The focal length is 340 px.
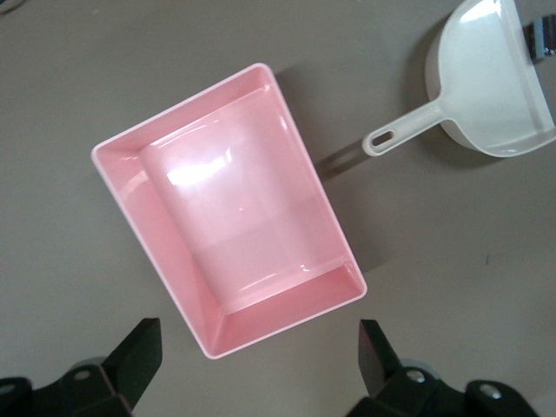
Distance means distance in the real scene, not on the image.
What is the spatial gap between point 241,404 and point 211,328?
0.190m

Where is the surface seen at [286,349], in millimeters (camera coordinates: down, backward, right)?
(232, -567, 9)

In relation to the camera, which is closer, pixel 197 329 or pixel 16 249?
pixel 197 329

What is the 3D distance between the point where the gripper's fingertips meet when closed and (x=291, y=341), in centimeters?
43.0

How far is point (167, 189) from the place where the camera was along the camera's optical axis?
511 millimetres

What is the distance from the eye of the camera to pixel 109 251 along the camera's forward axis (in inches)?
20.89

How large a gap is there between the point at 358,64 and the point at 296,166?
17.0 cm

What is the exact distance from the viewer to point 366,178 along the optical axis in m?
0.514

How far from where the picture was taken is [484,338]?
1.863 ft

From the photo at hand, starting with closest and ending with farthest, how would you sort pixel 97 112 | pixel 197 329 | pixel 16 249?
1. pixel 197 329
2. pixel 97 112
3. pixel 16 249

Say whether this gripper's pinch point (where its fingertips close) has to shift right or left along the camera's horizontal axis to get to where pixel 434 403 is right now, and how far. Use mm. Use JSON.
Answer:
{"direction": "right", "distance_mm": 55}

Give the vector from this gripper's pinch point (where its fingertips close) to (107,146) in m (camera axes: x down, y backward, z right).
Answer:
(-0.143, -0.247, -0.203)

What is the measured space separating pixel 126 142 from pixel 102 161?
41 millimetres

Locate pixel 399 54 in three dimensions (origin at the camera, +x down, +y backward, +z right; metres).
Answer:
(-0.227, -0.480, 0.170)

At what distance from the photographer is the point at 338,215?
1.721 ft

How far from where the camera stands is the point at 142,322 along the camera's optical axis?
0.144 m

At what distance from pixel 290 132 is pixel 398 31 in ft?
0.681

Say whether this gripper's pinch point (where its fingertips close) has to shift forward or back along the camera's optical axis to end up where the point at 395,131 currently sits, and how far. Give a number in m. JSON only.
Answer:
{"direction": "forward", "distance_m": 0.261}

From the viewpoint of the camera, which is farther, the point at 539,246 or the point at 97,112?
the point at 539,246

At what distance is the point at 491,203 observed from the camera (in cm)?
52.4

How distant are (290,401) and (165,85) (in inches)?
21.92

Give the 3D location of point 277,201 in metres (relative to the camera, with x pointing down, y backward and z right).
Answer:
(-0.016, -0.516, -0.005)

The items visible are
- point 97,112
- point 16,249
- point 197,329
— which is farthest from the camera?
point 16,249

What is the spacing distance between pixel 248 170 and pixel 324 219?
13.9cm

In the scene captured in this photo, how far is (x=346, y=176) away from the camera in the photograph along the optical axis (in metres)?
0.513

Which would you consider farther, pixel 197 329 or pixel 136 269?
pixel 136 269

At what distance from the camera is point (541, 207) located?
525 mm
